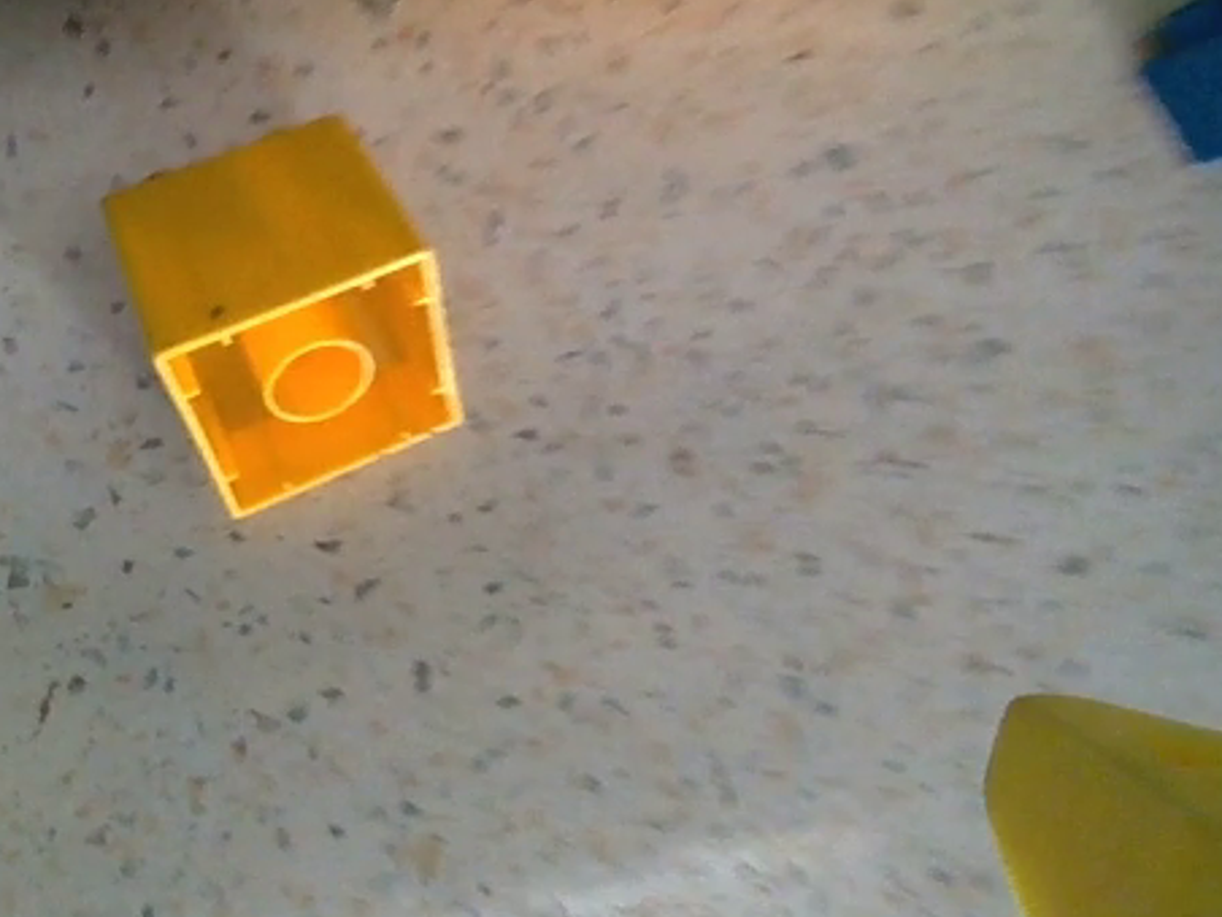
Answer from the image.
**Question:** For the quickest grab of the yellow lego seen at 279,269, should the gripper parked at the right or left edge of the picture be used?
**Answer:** Left

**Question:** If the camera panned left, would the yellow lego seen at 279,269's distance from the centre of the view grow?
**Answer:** No

